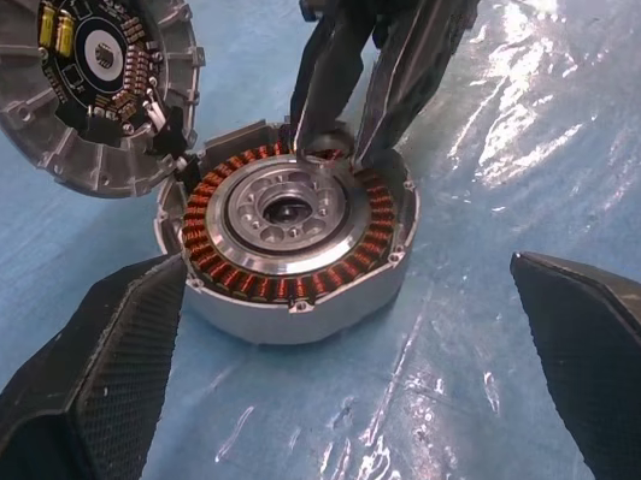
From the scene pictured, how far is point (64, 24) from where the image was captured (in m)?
0.134

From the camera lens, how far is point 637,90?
273 millimetres

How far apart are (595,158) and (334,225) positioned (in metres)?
0.151

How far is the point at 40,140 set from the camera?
0.126 metres

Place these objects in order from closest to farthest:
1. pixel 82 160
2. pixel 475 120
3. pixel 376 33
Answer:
1. pixel 82 160
2. pixel 376 33
3. pixel 475 120

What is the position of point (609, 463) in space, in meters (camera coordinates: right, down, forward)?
(0.045, 0.035, 0.076)

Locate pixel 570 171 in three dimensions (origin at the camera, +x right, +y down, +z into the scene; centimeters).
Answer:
(11.9, -3.3, 22.9)

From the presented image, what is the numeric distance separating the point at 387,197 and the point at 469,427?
3.15 inches

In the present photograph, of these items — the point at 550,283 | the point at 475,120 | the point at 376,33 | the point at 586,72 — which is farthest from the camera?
the point at 586,72

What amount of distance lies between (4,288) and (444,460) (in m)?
0.178

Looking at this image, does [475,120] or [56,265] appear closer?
[56,265]

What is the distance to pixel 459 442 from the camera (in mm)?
150

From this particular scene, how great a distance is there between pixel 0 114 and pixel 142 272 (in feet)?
0.235

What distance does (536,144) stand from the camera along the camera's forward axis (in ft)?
0.792

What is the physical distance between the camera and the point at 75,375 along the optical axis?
6.0 cm

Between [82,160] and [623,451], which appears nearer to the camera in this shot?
[623,451]

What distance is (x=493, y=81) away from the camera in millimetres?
279

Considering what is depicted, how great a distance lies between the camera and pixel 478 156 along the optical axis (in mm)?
236

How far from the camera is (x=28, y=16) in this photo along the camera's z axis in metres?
0.122

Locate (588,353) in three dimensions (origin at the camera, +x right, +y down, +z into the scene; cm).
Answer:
(4.4, 1.9, 8.0)

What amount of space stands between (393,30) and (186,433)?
14.9 centimetres

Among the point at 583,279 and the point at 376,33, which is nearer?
the point at 583,279

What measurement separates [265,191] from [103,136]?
0.059 meters
